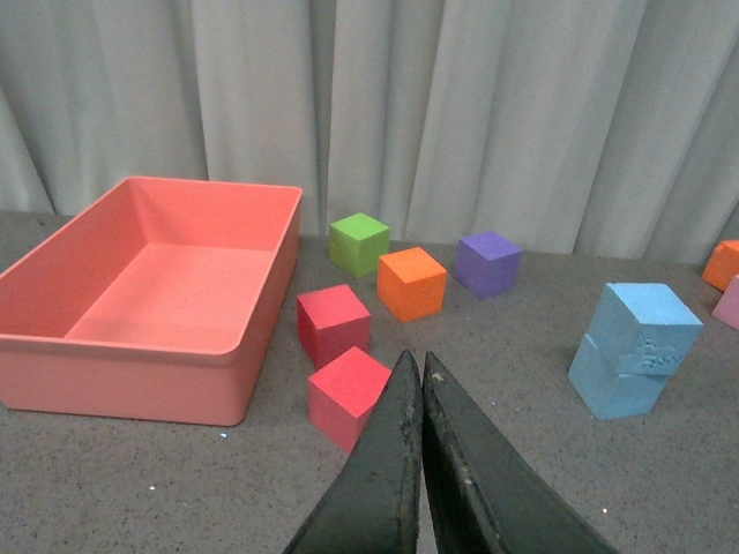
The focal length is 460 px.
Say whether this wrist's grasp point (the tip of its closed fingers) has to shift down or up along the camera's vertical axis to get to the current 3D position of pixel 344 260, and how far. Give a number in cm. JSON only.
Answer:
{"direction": "up", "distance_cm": 5.1}

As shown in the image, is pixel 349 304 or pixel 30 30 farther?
pixel 30 30

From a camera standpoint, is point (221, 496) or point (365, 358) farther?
point (365, 358)

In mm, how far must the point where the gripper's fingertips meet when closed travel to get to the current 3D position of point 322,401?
306

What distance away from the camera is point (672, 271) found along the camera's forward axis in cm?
70.6

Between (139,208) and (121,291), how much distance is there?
0.438ft

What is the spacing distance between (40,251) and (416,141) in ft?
1.557

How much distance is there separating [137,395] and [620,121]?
2.206ft

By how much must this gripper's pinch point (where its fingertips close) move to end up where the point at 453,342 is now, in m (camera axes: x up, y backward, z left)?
(-0.049, -0.433, -0.088)

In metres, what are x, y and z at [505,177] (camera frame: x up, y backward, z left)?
(0.154, -0.666, -0.197)

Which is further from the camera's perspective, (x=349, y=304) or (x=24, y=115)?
(x=24, y=115)

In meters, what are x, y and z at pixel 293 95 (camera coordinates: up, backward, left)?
(0.252, -0.613, 0.100)

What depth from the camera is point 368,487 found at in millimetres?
63

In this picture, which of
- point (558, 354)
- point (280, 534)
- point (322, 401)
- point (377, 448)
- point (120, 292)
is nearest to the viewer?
point (377, 448)

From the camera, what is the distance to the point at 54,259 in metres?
0.484

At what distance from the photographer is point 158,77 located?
618 mm

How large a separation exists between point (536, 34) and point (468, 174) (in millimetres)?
190

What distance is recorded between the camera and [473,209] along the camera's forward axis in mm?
703

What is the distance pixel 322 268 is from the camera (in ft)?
2.152

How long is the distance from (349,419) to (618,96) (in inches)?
21.13

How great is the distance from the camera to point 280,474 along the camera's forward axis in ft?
1.250

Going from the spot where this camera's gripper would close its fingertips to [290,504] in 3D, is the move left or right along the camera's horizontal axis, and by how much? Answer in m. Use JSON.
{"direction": "left", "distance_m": 0.072}

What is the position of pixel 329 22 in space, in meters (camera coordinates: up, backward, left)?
(0.332, -0.582, 0.050)

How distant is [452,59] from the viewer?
1.832 feet

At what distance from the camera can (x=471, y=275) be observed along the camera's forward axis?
0.611 metres

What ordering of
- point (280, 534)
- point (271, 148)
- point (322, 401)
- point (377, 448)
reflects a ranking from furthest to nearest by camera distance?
1. point (271, 148)
2. point (322, 401)
3. point (280, 534)
4. point (377, 448)

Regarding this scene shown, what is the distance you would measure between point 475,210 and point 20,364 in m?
0.584
